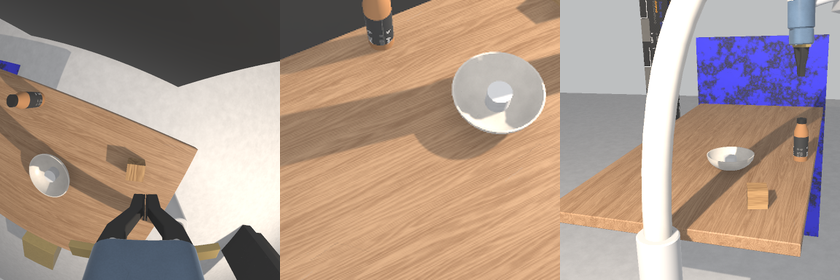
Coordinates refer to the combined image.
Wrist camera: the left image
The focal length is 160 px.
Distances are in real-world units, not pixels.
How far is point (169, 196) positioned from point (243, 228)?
162.6 cm

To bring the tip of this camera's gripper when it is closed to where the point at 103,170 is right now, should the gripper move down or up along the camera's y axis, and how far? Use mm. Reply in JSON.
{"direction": "down", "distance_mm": 34}

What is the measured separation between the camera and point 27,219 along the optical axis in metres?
0.51

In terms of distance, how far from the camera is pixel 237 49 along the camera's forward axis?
0.950ft

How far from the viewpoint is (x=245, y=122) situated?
3.804 feet

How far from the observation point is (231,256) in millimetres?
1318

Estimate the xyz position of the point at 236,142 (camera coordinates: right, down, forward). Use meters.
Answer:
(0.802, 0.024, 1.198)

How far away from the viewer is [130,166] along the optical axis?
1.356ft

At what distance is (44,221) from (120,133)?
474 millimetres

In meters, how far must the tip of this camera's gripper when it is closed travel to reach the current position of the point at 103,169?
0.34

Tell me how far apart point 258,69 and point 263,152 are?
0.77m

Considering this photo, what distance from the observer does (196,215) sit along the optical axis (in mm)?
1356

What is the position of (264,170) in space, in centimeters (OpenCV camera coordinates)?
(124.0, 31.1, 128.0)

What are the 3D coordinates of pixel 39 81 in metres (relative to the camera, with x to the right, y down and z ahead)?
(-0.778, -0.443, 1.040)

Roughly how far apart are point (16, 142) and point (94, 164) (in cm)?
28.5

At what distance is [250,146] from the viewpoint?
3.977 ft

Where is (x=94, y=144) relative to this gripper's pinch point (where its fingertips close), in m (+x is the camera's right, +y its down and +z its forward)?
(-0.134, -0.041, 0.302)

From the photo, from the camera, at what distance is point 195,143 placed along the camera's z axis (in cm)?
118.7

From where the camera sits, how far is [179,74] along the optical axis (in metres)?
0.76

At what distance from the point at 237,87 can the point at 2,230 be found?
313.0 centimetres

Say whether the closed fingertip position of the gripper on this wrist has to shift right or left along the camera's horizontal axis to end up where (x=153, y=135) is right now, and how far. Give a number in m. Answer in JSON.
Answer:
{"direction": "right", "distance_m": 0.033}

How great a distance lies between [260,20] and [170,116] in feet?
3.20
